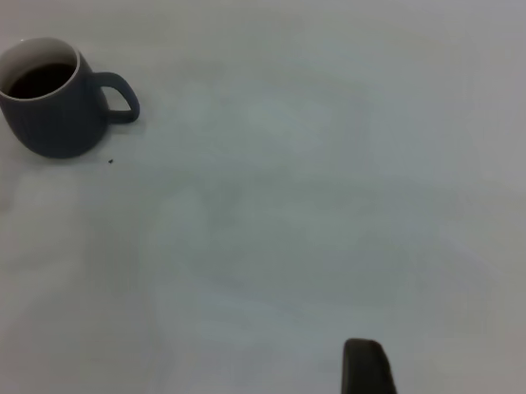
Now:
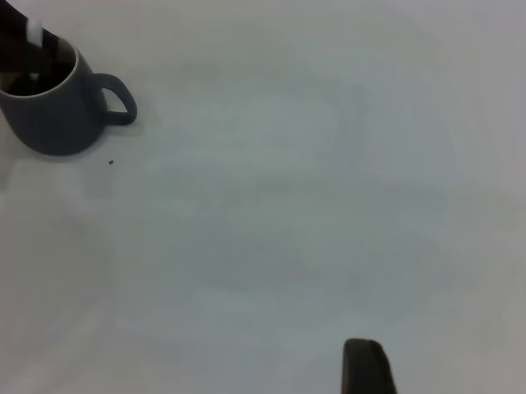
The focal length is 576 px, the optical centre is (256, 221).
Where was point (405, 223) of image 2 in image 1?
[406, 223]
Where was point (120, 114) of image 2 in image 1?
[122, 112]
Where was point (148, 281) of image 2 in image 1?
[148, 280]
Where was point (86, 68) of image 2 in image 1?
[87, 68]
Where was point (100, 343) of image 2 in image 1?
[99, 342]
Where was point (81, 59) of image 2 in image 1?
[82, 60]
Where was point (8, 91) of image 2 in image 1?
[9, 94]
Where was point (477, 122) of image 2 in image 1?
[478, 123]
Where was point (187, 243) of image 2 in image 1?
[187, 243]
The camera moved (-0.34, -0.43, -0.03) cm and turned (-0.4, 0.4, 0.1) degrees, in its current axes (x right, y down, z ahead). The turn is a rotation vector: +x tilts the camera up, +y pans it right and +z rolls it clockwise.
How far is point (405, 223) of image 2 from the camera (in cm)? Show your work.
Match in image 1: (406, 223)
Lens distortion: small
Without the rotation = (406, 223) rotated by (0.4, -0.4, -0.1) degrees = (402, 219)
Shift in y = 219 − 223 = -4 px, too small to triangulate
Depth ≈ 54.5 cm
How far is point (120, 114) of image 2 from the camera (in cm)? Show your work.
Match in image 1: (122, 112)
Lens distortion: small
Without the rotation = (122, 112) rotated by (0.4, -0.4, -0.1) degrees = (117, 108)
Shift in y = 108 − 114 = -6 px, too small to triangulate
Depth ≈ 59.9 cm
